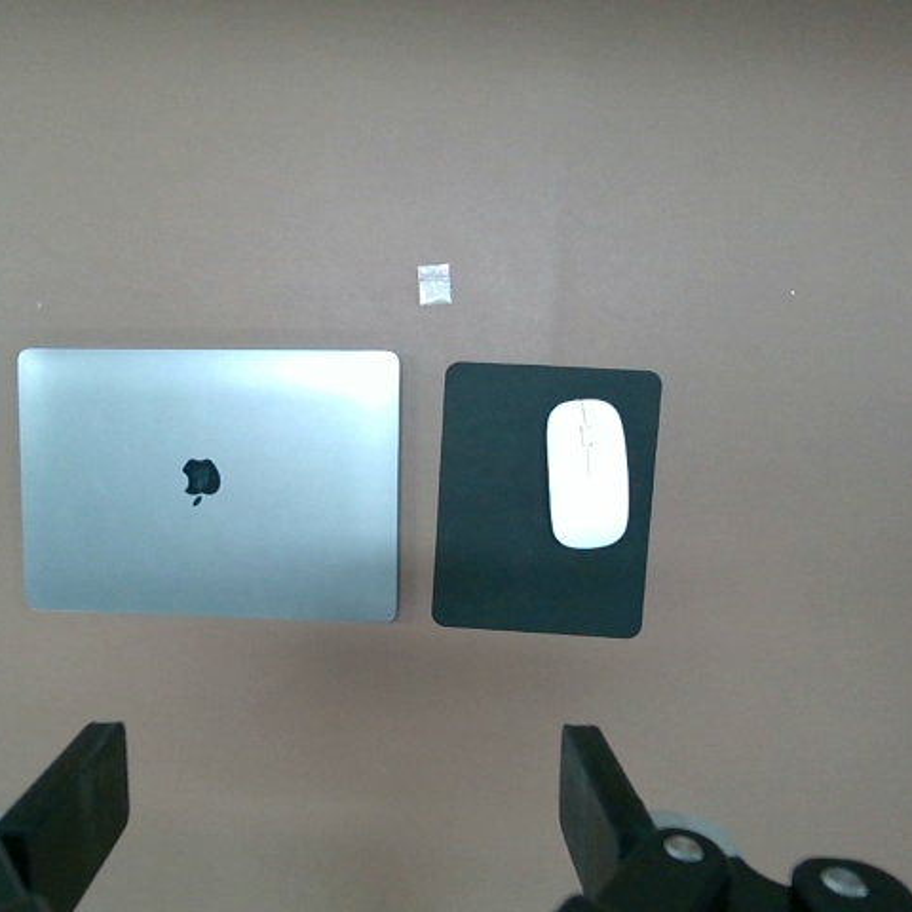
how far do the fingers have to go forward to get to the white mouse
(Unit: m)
0.382 m
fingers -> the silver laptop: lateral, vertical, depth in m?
left 0.139 m / up 0.011 m / forward 0.416 m
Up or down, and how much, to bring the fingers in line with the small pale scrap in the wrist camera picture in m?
up 0.169 m
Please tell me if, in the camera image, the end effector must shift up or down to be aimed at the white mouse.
up
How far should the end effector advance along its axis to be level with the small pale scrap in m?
0.409 m
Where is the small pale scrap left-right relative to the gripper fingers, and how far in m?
right 0.042 m
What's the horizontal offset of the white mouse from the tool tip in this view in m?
right 0.152 m
